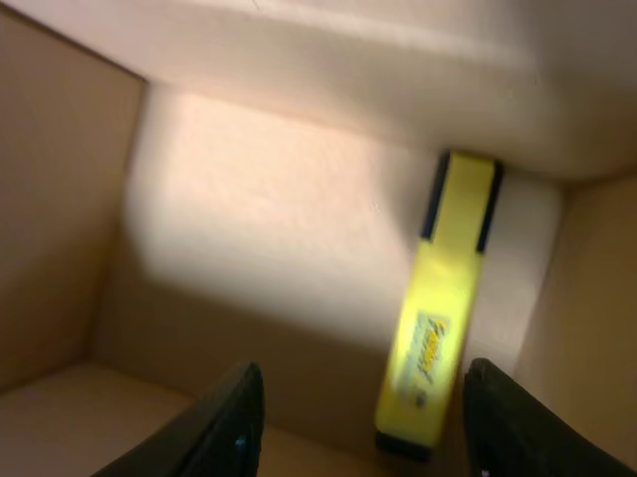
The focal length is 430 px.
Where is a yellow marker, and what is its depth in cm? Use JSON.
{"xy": [449, 257], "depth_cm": 15.5}
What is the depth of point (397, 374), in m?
0.161
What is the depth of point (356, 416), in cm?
17.5
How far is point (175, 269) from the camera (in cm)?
18.6
